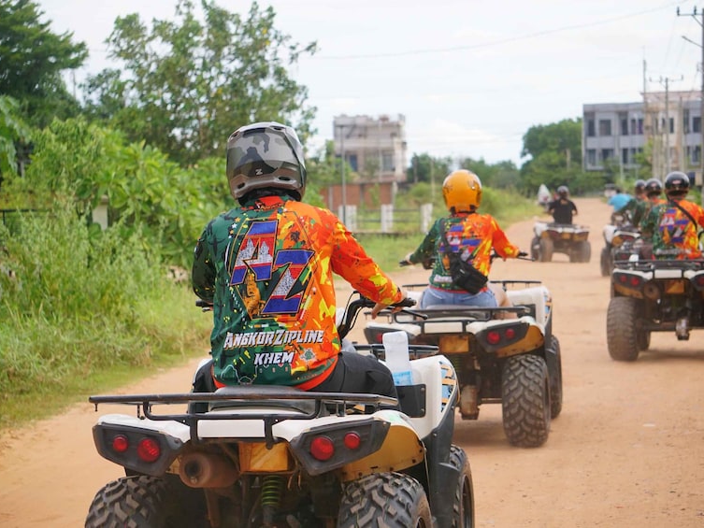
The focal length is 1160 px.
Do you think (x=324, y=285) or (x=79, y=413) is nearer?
(x=324, y=285)

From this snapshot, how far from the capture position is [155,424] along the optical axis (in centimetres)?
417

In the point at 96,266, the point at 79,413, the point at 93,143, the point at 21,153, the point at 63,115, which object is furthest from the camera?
the point at 63,115

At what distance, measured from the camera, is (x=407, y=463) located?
442cm

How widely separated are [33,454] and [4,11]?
1070 cm

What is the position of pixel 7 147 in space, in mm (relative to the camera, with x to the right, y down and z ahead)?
(-3761, -1278, 12737)

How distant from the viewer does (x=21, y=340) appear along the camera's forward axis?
450 inches

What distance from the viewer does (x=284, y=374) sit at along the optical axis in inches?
173

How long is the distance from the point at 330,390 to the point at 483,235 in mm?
4751

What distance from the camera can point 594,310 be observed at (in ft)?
60.5

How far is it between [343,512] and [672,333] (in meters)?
12.5

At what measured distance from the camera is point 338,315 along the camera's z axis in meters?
6.23

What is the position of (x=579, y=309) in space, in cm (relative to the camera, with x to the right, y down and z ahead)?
(365, 74, 1863)

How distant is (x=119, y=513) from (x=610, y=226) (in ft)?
73.4

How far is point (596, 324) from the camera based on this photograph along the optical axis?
16.7m

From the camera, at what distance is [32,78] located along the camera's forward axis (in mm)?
23774

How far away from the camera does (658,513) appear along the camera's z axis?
6.42m

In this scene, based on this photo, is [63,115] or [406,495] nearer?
[406,495]

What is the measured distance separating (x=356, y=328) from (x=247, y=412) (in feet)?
38.7

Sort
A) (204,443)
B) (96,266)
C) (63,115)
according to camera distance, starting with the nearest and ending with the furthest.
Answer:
(204,443) < (96,266) < (63,115)

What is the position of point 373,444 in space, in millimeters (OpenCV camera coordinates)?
(74, 623, 4007)

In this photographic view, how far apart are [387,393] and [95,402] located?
3.95 feet

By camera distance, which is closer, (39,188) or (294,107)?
(39,188)
